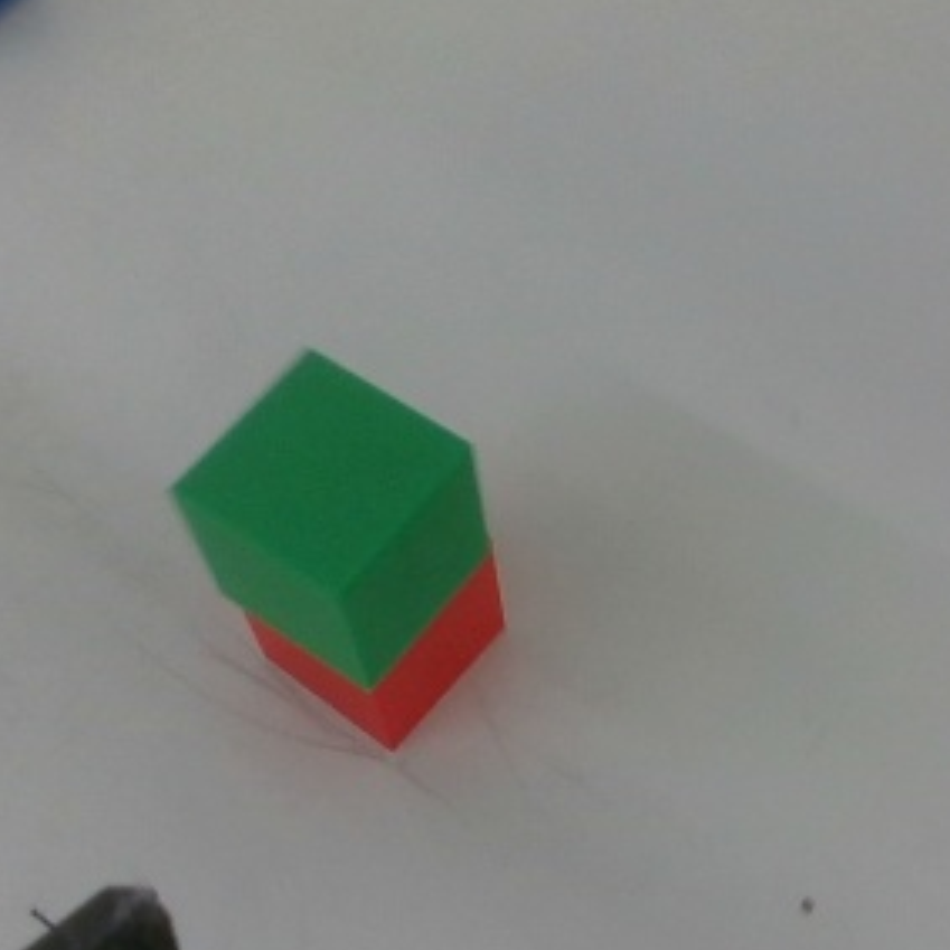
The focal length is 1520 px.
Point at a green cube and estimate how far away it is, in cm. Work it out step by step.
Location: (330, 501)
Endpoints: (235, 424), (445, 602)
Apparent size = sqrt((445 - 235)^2 + (602 - 424)^2) = 275 px
Real size: about 6.8 cm
Distance from the camera = focal length * real size / apparent size = 1520 * 6.8 / 275 = 37.6 cm
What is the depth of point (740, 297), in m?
0.512
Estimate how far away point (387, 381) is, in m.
0.495
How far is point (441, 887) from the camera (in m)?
0.415
